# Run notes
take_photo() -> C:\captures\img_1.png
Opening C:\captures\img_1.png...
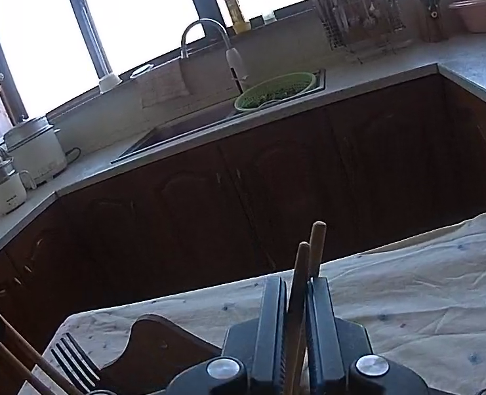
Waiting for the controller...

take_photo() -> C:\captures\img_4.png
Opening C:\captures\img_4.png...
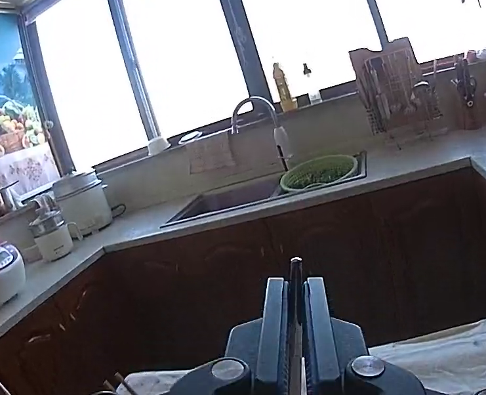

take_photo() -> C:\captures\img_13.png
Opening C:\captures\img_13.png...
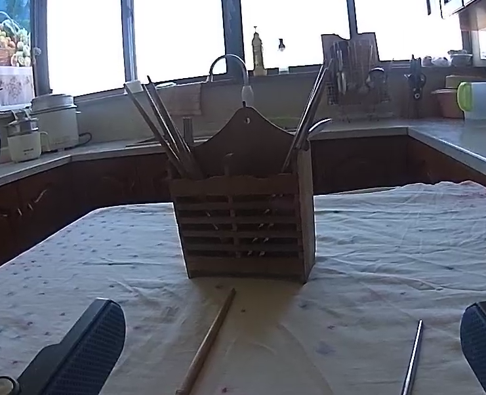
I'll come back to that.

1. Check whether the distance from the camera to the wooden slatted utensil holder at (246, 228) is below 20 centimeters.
No
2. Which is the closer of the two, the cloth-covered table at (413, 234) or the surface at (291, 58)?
The cloth-covered table at (413, 234)
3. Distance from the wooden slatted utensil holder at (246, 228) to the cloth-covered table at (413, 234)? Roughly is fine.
24 centimeters
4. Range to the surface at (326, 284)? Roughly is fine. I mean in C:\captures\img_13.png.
41 centimeters
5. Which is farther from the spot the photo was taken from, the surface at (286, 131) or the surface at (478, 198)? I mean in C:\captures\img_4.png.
The surface at (286, 131)
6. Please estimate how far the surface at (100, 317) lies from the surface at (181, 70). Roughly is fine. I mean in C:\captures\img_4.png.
133 centimeters
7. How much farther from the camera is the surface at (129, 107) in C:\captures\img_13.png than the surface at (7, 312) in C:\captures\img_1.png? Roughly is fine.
108 centimeters
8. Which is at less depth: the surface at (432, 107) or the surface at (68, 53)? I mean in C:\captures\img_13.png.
The surface at (432, 107)
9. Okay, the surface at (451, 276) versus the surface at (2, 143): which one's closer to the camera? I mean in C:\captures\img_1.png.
The surface at (451, 276)
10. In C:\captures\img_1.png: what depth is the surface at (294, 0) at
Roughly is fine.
168 centimeters
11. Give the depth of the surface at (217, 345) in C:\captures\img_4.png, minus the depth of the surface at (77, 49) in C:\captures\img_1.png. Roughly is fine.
-39 centimeters
